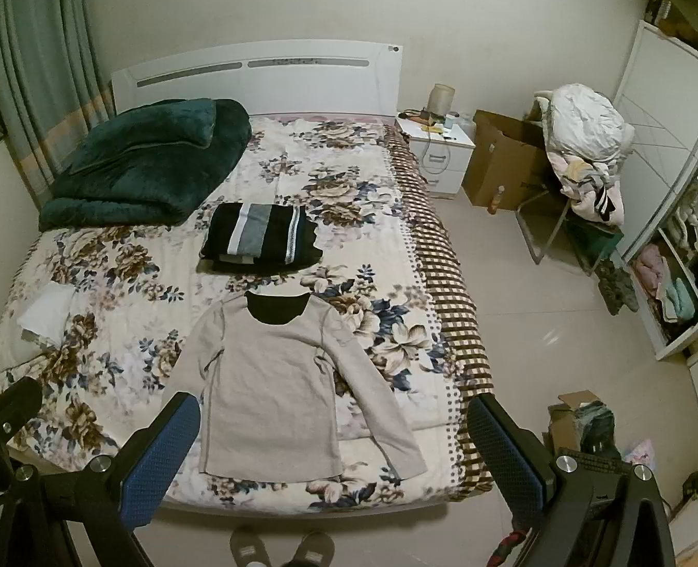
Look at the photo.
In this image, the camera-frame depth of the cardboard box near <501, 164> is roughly one hundred seventy-nine centimetres.
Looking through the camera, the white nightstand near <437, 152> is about one hundred seventy-five centimetres away.
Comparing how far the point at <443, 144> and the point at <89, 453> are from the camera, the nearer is the point at <89, 453>.
